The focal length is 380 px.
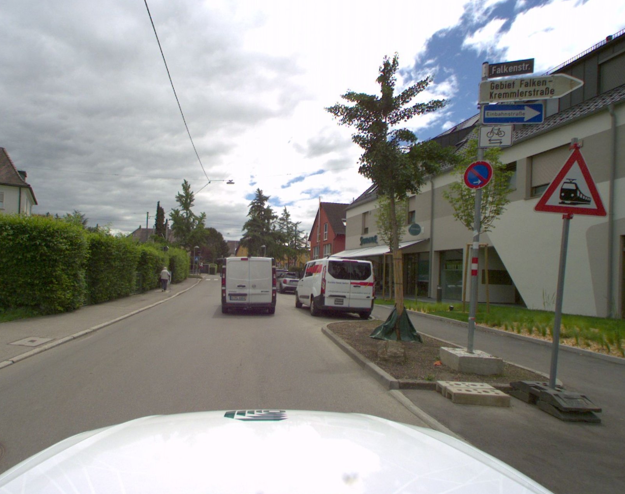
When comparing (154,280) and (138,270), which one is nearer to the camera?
(138,270)

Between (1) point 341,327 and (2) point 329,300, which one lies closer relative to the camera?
(1) point 341,327

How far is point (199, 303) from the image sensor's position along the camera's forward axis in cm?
1606

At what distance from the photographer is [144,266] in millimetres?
20064

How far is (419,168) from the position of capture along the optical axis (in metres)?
8.73

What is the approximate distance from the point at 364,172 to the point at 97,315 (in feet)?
28.3

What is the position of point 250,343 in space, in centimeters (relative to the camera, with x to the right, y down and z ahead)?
(-129, 189, 727)

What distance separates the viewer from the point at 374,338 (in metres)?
7.89

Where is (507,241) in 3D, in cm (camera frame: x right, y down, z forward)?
(815, -17, 1799)

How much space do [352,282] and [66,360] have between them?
28.4ft

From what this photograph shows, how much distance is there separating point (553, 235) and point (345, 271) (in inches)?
349

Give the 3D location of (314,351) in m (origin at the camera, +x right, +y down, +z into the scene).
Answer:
(-0.02, 1.87, 6.83)

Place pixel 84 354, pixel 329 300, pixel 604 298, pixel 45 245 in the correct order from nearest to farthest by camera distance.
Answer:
1. pixel 84 354
2. pixel 45 245
3. pixel 329 300
4. pixel 604 298

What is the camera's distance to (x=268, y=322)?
10204mm

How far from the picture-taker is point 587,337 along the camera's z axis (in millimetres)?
8685

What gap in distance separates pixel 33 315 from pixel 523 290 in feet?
58.7

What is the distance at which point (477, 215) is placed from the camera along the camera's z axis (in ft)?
44.7

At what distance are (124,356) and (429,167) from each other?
712 centimetres

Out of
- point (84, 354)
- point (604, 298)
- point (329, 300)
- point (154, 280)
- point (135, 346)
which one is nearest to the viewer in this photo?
point (84, 354)

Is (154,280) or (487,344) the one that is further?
(154,280)

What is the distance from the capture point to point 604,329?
876 cm

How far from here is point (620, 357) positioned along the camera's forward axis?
746 cm

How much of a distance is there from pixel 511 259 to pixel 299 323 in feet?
37.9
